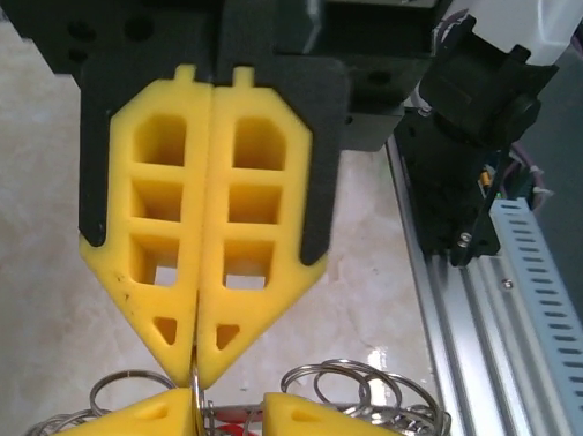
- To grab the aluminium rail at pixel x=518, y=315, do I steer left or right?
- right
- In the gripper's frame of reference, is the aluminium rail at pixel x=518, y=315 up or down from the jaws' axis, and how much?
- 14.3 cm down
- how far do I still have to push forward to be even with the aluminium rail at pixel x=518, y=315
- 24.5 cm
